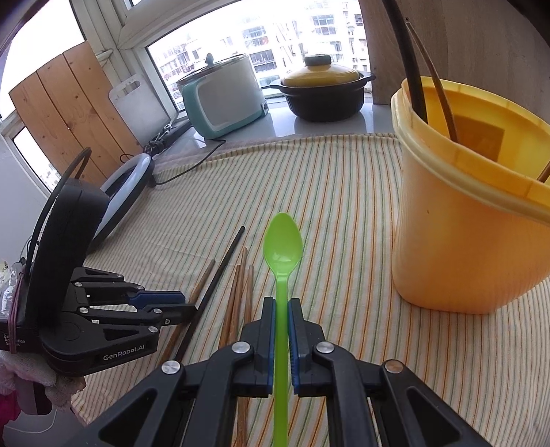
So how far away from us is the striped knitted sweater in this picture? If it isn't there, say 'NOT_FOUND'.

NOT_FOUND

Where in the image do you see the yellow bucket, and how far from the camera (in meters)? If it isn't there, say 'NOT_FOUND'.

x=469, y=239, 0.066 m

